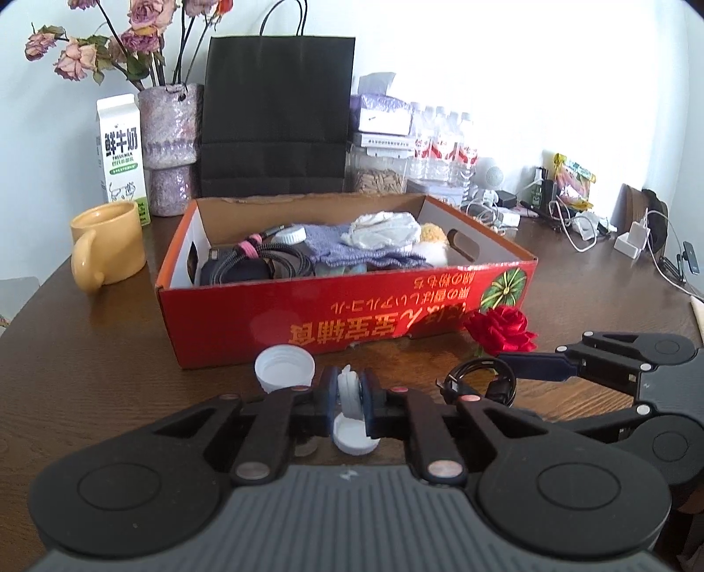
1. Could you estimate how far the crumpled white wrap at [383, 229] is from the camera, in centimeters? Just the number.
32.1
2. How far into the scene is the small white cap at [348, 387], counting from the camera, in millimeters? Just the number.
121
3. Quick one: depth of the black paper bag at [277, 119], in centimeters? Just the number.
49.0
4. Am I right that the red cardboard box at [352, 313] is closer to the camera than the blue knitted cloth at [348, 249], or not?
Yep
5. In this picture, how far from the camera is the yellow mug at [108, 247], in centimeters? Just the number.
29.3
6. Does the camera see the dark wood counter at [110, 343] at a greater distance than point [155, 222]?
Nope
